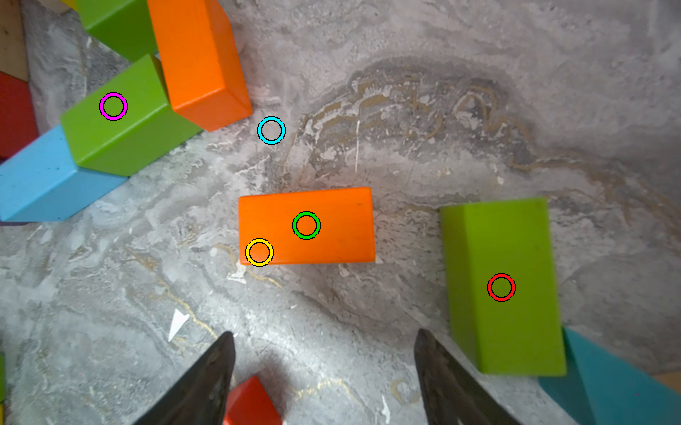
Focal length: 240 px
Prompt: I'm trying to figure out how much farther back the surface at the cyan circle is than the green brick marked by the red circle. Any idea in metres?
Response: Close to 0.049 metres.

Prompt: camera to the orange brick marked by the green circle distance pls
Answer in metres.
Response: 0.102 metres from the camera.

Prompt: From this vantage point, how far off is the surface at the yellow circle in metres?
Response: Maybe 0.105 metres.

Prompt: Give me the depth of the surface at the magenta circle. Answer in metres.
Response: Roughly 0.120 metres.

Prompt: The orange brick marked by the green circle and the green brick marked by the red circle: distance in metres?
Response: Roughly 0.079 metres in a straight line.

